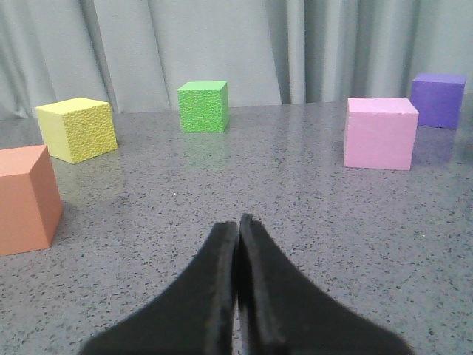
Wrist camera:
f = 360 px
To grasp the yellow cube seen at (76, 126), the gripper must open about 8 centimeters.
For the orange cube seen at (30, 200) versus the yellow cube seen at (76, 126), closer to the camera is the orange cube.
